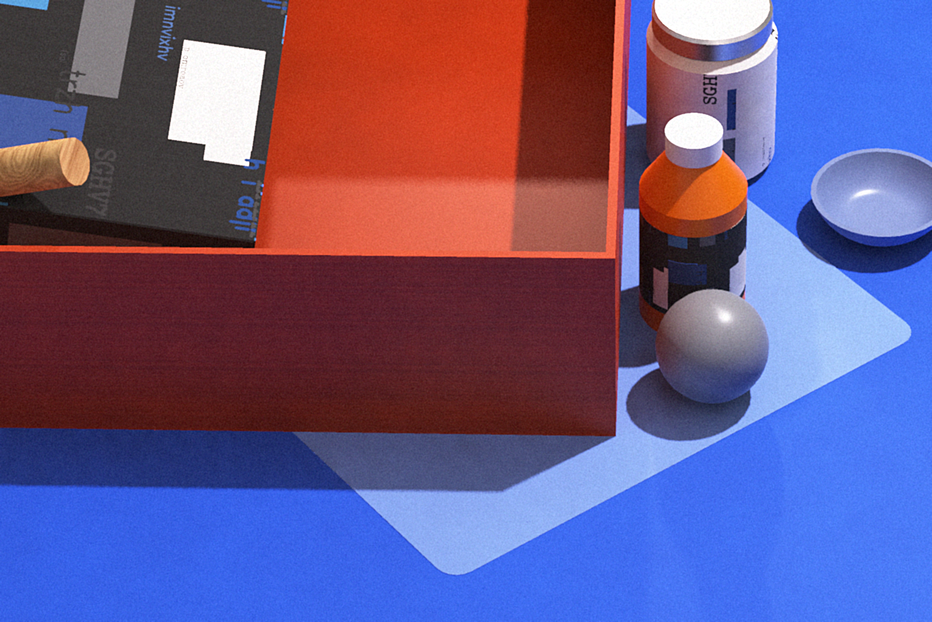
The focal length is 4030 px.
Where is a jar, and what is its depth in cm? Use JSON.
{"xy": [714, 74], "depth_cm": 218.8}
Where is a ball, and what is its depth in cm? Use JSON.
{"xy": [712, 346], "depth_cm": 207.0}
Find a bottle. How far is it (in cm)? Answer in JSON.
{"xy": [690, 218], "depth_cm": 209.5}
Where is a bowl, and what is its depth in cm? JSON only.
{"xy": [876, 196], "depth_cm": 223.2}
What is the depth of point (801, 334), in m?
2.15
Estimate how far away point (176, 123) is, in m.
2.13
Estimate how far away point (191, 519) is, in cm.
205.4
